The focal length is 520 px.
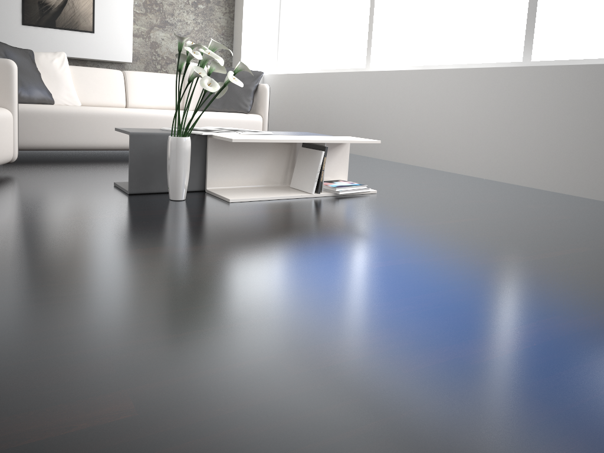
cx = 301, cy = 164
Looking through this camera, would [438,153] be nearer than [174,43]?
Yes

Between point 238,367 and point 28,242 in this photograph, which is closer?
point 238,367

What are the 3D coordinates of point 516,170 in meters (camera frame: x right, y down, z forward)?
(1.60, 0.05, 3.85)

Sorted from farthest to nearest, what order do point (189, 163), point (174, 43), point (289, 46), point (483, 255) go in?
point (289, 46) > point (174, 43) > point (189, 163) > point (483, 255)

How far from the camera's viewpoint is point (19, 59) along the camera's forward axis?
385 centimetres

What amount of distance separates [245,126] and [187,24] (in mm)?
2939

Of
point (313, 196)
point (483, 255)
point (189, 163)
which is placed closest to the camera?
point (483, 255)

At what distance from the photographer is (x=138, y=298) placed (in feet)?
4.26

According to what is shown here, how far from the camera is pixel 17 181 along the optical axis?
110 inches

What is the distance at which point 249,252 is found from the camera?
1.75m

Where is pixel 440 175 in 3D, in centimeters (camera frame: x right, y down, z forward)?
(111, 9, 415)

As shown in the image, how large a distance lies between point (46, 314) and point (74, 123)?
9.59ft

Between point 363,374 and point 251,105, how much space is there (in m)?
3.85

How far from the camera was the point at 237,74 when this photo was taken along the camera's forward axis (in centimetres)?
483

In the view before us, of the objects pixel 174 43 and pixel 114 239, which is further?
pixel 174 43

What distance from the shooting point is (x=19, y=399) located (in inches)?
33.5

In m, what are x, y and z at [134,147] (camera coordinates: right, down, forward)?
(-0.83, -0.08, 2.58)

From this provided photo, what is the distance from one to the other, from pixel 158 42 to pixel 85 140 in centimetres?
320

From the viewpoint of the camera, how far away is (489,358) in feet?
3.58

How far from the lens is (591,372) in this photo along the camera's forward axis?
1.06 meters

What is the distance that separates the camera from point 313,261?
5.56 feet

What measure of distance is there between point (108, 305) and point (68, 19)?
5.51 metres

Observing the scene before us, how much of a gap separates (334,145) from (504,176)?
1.53 meters
